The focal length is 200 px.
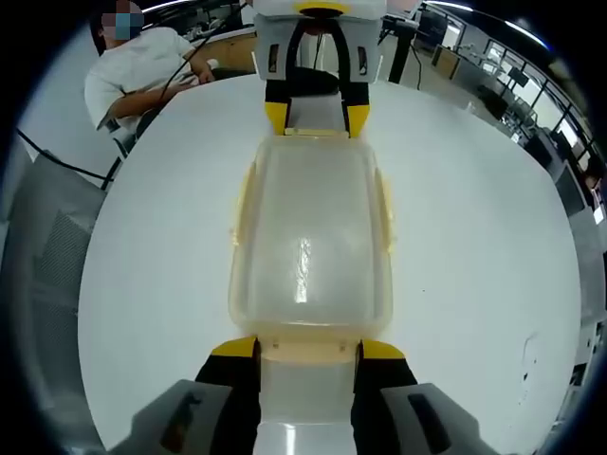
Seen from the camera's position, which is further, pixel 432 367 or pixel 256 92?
pixel 256 92

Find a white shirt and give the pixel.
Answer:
[143,71]

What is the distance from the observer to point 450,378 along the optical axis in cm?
10.4

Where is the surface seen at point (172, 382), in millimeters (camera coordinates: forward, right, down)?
(106, -108, 114)

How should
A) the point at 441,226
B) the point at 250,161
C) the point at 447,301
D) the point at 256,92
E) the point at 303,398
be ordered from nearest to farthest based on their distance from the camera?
the point at 303,398
the point at 447,301
the point at 441,226
the point at 250,161
the point at 256,92

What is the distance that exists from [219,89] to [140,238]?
288 millimetres

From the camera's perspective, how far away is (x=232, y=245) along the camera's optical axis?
147 mm

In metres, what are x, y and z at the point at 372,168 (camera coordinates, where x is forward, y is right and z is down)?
(0.173, 0.064, -0.071)

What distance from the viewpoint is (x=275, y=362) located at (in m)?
0.117

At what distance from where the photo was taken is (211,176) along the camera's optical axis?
0.173 meters

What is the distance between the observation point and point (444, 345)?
11.6cm

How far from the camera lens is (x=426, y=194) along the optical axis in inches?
6.52

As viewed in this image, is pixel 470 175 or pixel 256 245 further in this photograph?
pixel 470 175

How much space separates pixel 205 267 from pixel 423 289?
171mm

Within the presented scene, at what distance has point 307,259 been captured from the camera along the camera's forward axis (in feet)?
0.467

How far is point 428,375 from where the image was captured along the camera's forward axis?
0.108 meters

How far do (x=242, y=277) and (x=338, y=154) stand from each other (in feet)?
0.465

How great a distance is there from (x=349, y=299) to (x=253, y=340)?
6.9 cm

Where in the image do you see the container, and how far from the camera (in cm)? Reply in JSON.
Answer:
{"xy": [311, 233], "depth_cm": 15.0}
